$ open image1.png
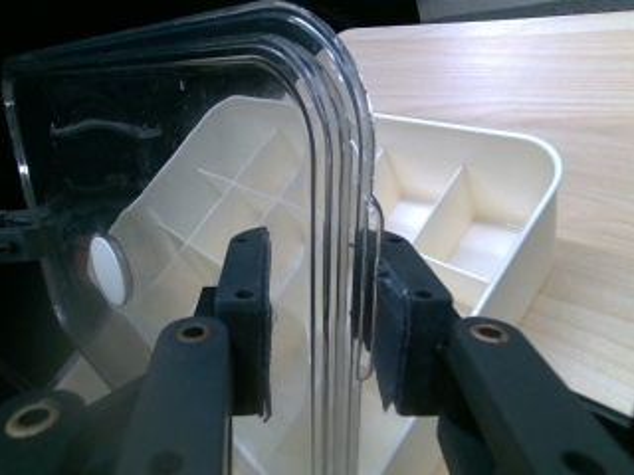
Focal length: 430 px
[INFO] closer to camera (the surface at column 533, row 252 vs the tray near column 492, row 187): the surface at column 533, row 252
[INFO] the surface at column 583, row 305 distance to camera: 23.8 cm
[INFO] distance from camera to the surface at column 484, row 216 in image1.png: 28.5 cm
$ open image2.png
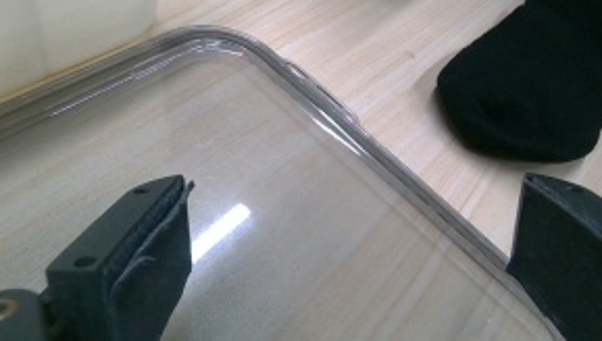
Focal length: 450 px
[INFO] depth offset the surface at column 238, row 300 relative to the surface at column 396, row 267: -2.1 cm
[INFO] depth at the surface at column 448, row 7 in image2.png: 25.8 cm
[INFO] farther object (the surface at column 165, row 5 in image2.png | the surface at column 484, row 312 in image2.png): the surface at column 165, row 5 in image2.png
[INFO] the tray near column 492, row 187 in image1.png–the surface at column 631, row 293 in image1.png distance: 8.6 cm
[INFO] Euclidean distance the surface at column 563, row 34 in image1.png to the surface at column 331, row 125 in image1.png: 34.5 cm
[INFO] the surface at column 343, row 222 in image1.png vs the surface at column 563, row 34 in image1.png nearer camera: the surface at column 343, row 222 in image1.png
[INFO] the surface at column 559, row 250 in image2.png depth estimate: 8.6 cm
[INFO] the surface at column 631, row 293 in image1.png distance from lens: 23.2 cm
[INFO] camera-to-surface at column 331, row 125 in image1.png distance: 8.9 cm
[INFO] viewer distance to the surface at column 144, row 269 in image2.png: 7.5 cm
